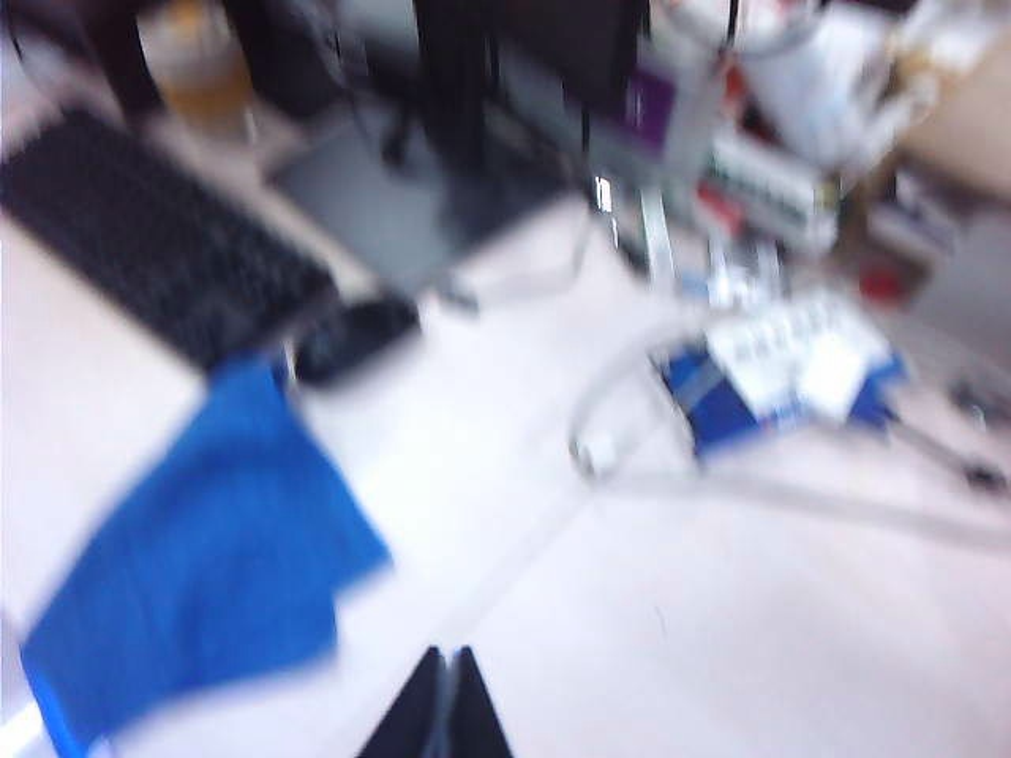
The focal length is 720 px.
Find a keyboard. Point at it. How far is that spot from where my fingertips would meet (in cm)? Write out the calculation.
Where the fingertips would meet: pixel (447, 656), depth ~ 9.6 cm
Keyboard: pixel (212, 280), depth ~ 60.4 cm
Forward = object depth - fingertip depth = 60.4 - 9.6 = 50.8 cm
Right of the fingertips ~ -24.4 cm
Down from the fingertips ~ -11.8 cm
Distance = sqrt(forward**2 + right**2 + down**2) = sqrt(50.8**2 + (-24.4)**2 + (-11.8)**2) = 57.6 cm
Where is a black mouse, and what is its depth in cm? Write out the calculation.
Pixel: (353, 332)
Opposite edges: (294, 368), (403, 300)
Span in pixels = sqrt((403 - 294)**2 + (368 - 300)**2) = 128 px
True span ~ 10.4 cm
Depth = focal length * true span / span in pixels = 720 * 10.4 / 128 = 58.5 cm
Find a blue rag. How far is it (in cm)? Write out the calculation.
Pixel: (206, 585)
Opposite edges: (109, 518), (297, 662)
Span in pixels = sqrt((297 - 109)**2 + (662 - 518)**2) = 237 px
True span ~ 16.9 cm
Depth = focal length * true span / span in pixels = 720 * 16.9 / 237 = 51.3 cm
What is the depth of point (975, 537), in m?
0.52
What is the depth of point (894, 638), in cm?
48.2
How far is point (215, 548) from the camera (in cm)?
49.7
